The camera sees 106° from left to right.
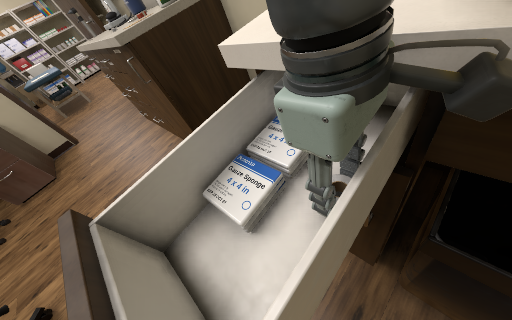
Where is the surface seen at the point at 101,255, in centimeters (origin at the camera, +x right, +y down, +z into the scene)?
(-15.3, 9.4, 19.0)

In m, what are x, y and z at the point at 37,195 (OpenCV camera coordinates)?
(-2.395, 0.389, 2.111)

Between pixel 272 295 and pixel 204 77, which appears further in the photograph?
pixel 204 77

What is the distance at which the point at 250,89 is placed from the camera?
32.5 cm

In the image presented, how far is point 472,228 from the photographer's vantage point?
628 millimetres

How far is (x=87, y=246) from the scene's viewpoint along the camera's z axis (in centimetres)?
19.4

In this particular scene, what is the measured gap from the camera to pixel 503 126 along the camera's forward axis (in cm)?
17.4

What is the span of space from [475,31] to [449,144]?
130mm

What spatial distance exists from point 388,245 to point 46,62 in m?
8.617

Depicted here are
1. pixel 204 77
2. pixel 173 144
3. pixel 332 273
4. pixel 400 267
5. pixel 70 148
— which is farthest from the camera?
pixel 70 148

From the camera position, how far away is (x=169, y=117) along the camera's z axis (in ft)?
4.343

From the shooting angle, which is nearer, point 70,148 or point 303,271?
point 303,271

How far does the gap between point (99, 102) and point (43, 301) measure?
12.228 feet

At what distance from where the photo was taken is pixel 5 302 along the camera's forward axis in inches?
50.15

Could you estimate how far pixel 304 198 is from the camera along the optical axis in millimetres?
291

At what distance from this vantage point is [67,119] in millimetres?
3765

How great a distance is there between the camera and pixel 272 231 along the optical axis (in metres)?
0.275

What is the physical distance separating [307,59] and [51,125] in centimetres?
358.7

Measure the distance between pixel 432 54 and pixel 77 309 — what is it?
13.05 inches

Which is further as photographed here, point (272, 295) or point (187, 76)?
point (187, 76)

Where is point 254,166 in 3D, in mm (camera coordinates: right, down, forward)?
(-2, 11, 317)

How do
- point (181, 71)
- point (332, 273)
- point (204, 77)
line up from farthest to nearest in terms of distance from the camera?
point (204, 77), point (181, 71), point (332, 273)

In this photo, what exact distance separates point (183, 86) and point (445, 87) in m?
1.126
